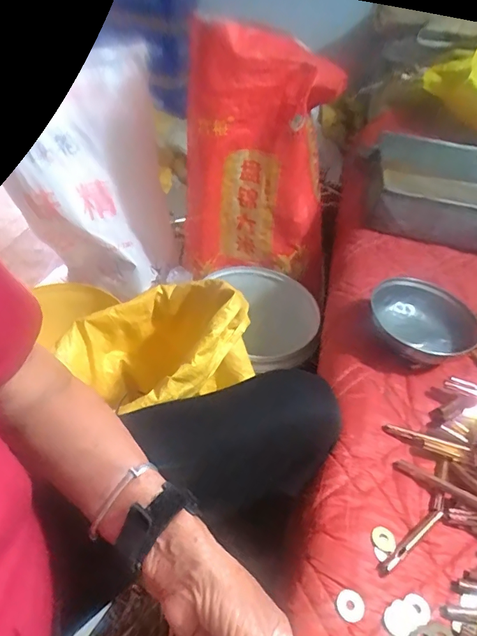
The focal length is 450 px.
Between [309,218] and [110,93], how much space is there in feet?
1.691

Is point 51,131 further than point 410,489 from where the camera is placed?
Yes

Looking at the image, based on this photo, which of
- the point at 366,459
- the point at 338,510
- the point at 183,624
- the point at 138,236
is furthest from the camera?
the point at 138,236

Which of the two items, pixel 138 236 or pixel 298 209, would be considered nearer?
pixel 298 209

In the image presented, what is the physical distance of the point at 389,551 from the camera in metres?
0.411

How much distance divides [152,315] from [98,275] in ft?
1.452

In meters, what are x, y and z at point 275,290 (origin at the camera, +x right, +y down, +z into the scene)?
(0.081, -0.060, 0.974)

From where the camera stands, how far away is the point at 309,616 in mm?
373

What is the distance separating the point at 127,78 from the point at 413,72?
134.1cm

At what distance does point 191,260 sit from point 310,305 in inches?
12.05

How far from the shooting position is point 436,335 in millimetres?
642

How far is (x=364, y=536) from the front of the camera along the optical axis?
0.421 metres

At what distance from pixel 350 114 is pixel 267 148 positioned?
147.2cm

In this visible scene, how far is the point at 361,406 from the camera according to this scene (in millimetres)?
528

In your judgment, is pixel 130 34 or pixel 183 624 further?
pixel 130 34

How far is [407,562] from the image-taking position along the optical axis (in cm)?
41.3

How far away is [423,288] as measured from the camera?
665 millimetres

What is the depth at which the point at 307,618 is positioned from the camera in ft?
1.222

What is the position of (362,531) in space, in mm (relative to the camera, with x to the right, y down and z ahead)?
(117, 202, 424)

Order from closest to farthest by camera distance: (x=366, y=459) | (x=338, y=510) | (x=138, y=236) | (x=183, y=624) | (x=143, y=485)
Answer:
(x=183, y=624) < (x=143, y=485) < (x=338, y=510) < (x=366, y=459) < (x=138, y=236)

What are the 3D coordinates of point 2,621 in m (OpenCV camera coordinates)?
(-0.152, 0.195, 0.289)

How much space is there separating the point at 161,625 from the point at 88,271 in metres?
0.795

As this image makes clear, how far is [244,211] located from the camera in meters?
0.973
